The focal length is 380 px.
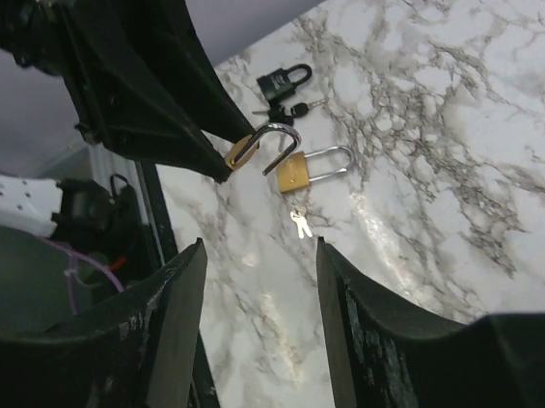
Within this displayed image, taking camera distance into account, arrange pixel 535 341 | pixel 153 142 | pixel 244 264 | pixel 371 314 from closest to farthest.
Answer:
pixel 535 341 → pixel 371 314 → pixel 153 142 → pixel 244 264

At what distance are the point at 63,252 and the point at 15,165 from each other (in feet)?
0.863

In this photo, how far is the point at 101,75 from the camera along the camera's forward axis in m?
0.210

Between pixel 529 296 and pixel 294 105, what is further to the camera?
pixel 294 105

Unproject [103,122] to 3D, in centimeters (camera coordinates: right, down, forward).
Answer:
(-10.3, -5.0, 23.1)

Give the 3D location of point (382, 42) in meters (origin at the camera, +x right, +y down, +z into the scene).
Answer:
(0.176, -0.258, 0.599)

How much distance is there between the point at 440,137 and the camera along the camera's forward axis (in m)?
0.504

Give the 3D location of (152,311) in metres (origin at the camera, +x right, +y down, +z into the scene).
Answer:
(-0.027, 0.024, 0.085)

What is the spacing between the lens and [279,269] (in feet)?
1.686

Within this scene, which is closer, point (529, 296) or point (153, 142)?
point (153, 142)

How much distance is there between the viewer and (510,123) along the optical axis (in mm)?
478

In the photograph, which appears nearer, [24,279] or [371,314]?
[371,314]

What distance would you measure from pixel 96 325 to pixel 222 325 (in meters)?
0.463

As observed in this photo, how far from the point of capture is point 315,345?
0.460 meters

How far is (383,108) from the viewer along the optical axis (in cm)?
55.2

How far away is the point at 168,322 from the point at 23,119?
775mm

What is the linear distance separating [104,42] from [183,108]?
0.057 meters

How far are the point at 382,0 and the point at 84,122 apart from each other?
578 mm

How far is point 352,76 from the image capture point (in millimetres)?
593

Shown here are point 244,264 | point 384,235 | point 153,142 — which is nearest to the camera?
point 153,142

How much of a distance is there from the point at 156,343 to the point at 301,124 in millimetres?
535

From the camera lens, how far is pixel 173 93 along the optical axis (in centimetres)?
23.2

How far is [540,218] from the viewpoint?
0.426 metres
